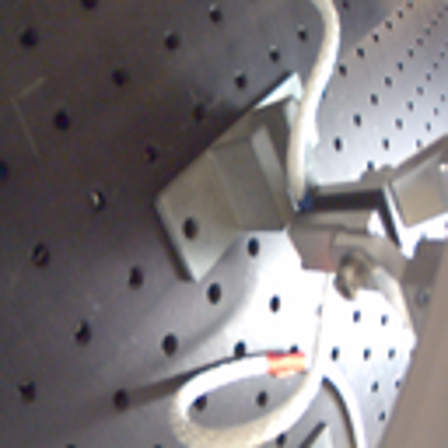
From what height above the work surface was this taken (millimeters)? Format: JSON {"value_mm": 125}
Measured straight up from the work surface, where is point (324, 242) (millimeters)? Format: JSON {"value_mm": 43}
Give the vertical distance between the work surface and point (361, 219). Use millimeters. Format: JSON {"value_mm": 58}
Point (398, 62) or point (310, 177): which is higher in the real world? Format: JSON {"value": "point (310, 177)"}
